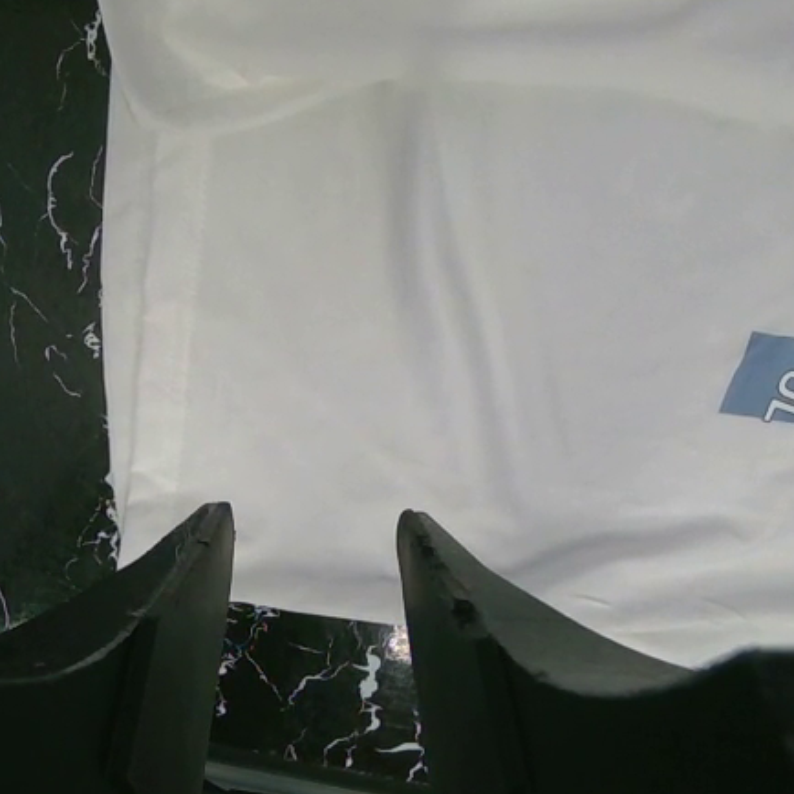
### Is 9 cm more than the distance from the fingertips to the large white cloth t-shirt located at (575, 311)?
no

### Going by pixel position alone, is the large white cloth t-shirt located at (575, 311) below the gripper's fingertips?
no

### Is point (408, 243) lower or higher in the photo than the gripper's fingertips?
higher

